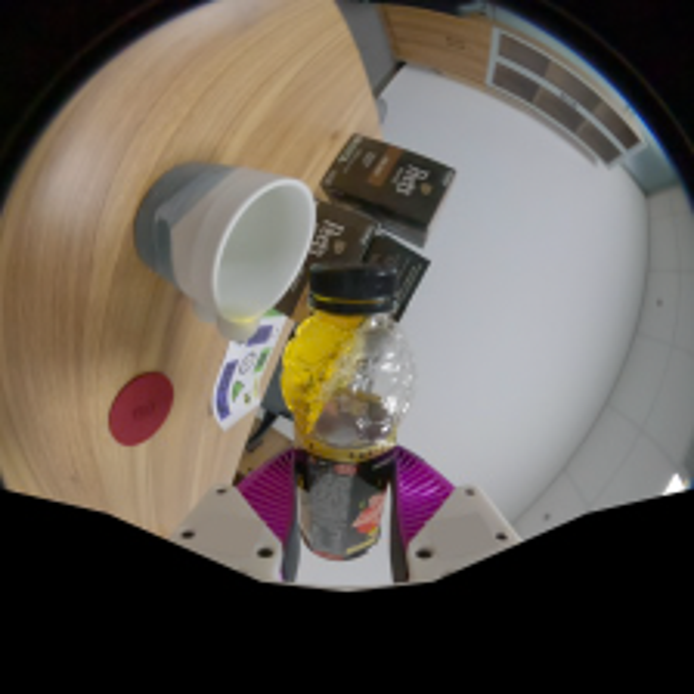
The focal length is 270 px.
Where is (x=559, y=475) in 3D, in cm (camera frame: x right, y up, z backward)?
(167.8, -103.7, -143.5)

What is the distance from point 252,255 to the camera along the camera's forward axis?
0.18 m

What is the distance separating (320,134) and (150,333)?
269mm

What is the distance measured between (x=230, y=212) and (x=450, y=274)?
1.54m

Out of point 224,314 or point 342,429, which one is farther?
point 224,314

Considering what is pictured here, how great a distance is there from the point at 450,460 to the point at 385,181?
69.56 inches

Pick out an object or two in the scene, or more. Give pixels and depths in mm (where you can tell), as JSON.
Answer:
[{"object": "clear plastic bottle", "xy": [348, 388]}, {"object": "white ceramic mug", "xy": [237, 243], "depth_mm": 174}]

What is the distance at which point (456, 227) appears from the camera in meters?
1.40

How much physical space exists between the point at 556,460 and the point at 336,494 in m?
2.22

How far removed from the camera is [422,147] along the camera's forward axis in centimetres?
134.7

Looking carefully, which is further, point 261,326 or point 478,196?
point 478,196

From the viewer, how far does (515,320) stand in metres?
1.40

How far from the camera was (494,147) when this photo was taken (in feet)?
4.03

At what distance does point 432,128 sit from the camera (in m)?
1.30

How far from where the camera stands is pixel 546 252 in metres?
1.28

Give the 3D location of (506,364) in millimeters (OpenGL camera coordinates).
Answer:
(963, -113, -1451)

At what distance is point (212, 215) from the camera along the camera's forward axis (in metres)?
0.10

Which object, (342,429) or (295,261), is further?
(295,261)
